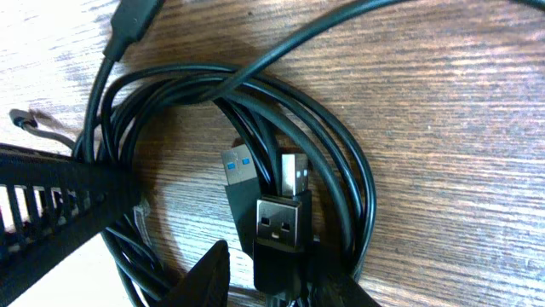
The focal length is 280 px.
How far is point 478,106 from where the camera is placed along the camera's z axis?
73mm

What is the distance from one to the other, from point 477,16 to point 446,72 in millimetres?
14

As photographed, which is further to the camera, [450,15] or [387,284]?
[387,284]

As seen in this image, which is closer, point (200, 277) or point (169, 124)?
point (200, 277)

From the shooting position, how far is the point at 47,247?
94mm

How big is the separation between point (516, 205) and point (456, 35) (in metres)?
0.05

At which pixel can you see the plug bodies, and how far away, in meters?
[277, 227], 0.090 meters

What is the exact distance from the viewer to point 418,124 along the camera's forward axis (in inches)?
3.13

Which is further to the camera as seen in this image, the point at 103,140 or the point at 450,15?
the point at 103,140

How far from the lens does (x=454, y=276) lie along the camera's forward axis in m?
0.08

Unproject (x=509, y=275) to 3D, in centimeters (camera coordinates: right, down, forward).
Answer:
(6.7, 3.4, 7.7)

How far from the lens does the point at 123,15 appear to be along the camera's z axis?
10.1 cm

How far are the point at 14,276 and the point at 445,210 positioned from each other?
0.441 ft

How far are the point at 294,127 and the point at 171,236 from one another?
0.09 m

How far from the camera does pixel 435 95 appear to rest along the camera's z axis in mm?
76

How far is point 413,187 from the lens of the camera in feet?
0.27

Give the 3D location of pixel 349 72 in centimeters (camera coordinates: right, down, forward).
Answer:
(2.5, -2.5, 8.5)

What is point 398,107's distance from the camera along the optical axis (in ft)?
0.27
